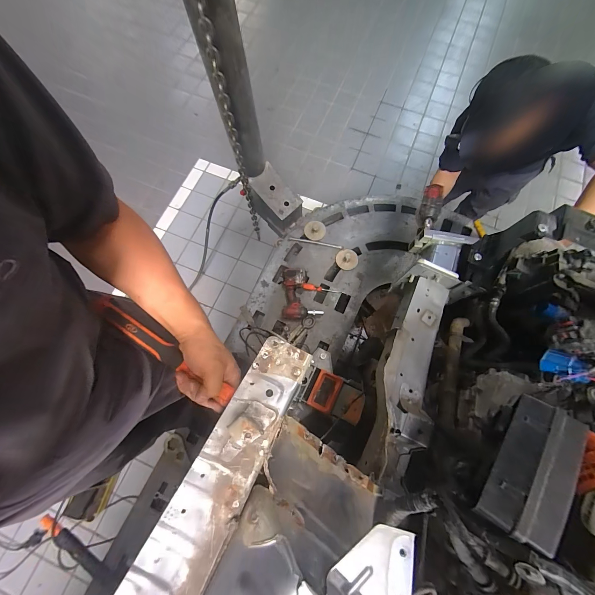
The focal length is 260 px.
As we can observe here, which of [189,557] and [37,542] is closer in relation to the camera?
[189,557]

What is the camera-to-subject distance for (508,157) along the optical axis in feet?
3.835

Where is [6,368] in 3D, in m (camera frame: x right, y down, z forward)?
(-0.246, 0.060, 0.222)

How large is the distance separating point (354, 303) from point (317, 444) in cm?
104.7

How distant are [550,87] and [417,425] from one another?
108.9cm

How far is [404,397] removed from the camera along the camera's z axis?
604 millimetres

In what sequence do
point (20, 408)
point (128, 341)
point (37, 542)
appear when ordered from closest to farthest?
point (20, 408) < point (128, 341) < point (37, 542)

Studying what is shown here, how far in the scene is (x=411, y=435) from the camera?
546 millimetres

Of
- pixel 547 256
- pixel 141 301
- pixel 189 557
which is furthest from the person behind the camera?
pixel 547 256

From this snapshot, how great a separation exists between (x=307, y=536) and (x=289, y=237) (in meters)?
1.389

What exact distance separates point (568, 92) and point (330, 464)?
49.63 inches

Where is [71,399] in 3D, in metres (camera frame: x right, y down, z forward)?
(-0.263, 0.119, 0.307)

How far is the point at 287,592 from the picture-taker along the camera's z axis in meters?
0.247

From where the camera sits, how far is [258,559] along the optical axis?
272 millimetres

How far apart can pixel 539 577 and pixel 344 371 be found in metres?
1.585

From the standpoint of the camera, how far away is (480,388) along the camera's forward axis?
1.769ft

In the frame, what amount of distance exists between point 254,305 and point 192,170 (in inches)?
61.32

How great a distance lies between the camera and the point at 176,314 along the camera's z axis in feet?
1.203

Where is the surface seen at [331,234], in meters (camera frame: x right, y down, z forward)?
(0.202, -0.370, 1.544)

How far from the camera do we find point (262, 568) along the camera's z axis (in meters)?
0.266

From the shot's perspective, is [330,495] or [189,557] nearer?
[189,557]

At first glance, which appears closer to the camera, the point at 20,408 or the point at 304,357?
the point at 20,408

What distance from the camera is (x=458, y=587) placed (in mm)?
433
